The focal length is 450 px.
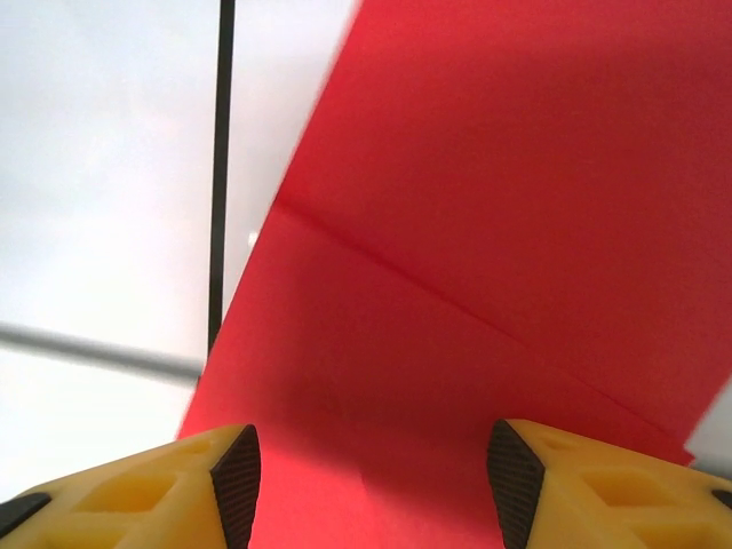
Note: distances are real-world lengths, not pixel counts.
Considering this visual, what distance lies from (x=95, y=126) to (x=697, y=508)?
0.145 meters

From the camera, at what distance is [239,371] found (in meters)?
0.111

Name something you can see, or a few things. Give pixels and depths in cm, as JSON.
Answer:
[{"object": "red paper", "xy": [480, 206], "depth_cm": 9.0}]

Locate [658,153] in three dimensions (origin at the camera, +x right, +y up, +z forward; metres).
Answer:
(0.053, 0.023, 0.080)

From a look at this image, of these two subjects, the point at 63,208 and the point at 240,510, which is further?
the point at 63,208

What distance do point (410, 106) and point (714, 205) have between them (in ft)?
0.192

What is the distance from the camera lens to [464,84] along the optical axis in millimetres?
89

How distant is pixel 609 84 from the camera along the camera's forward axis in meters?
0.081

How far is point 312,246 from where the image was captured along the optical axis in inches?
4.01

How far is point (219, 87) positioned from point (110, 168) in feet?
0.124

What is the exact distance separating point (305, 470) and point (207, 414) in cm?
2.9

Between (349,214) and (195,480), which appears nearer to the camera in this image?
(195,480)

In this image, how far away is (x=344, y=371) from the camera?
102mm

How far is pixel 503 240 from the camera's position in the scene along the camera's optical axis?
90 mm

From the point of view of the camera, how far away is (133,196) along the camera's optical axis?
0.115m

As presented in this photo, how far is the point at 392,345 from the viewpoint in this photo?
0.099 meters

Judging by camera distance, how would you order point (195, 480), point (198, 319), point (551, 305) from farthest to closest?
1. point (198, 319)
2. point (551, 305)
3. point (195, 480)

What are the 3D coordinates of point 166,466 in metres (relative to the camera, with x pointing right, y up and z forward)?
(-0.032, -0.030, 0.072)
